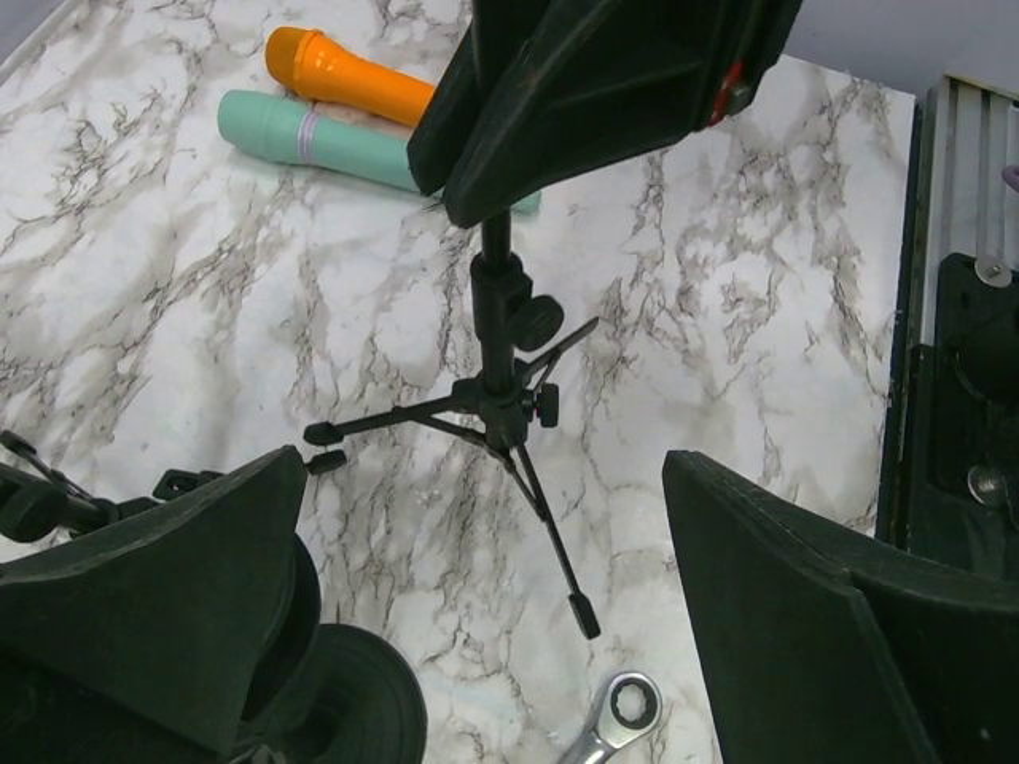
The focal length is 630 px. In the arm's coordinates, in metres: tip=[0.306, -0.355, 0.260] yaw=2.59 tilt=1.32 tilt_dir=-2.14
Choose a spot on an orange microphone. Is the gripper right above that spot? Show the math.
Orange microphone: pixel (306, 62)
Going straight down, the gripper lands at: (469, 598)
Gap right in the picture ≈ -0.132 m
Gap up in the picture ≈ 0.369 m
Picture right, in the arm's axes = (cos(yaw), sin(yaw)) = (cos(2.59), sin(2.59)) = (-0.852, 0.524)
Picture up, in the arm's axes = (-sin(yaw), cos(yaw)) = (-0.524, -0.852)
Move = gap right × picture right + gap up × picture up = -0.132 × (-0.852, 0.524) + 0.369 × (-0.524, -0.852) = (-0.081, -0.384) m
New position = tip + move = (0.306, -0.355) + (-0.081, -0.384) = (0.225, -0.739) m
Distance to move = √((-0.081)² + (-0.384)²) = 0.392 m
Lined up (within 0.02 m)? 0.392 ≥ 0.02, so no
